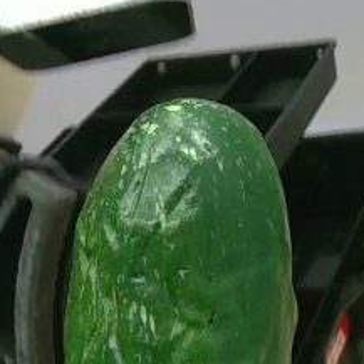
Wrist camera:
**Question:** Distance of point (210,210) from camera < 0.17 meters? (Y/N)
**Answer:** Y

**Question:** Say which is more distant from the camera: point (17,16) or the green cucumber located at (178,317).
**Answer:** point (17,16)

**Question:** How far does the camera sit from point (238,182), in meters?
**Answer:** 0.119

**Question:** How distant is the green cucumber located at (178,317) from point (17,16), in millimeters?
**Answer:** 68

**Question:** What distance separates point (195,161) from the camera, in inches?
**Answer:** 4.6

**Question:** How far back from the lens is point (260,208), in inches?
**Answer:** 4.8

